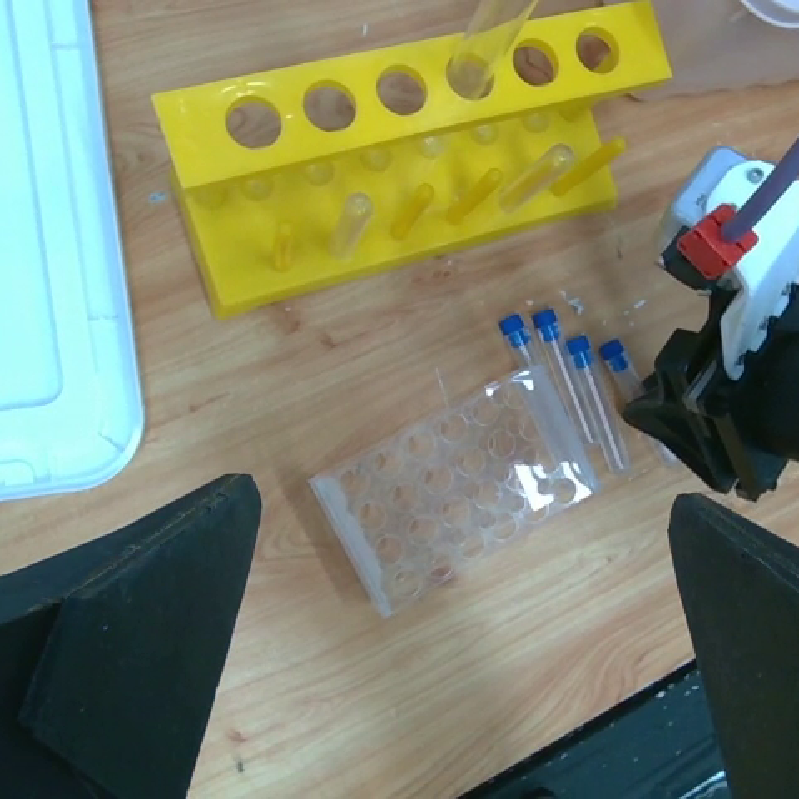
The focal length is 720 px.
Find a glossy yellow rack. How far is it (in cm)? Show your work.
Pixel: (292, 212)
Edge pixels: (180, 207), (590, 105)
Size in the image = sqrt((590 - 180)^2 + (207 - 105)^2) = 422 px
Real size ≈ 23.1 cm
Distance from the camera = focal length * real size / size in the image = 720 * 23.1 / 422 = 39.4 cm
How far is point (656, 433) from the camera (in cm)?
39.0
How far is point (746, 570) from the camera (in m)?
0.108
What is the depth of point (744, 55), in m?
0.373
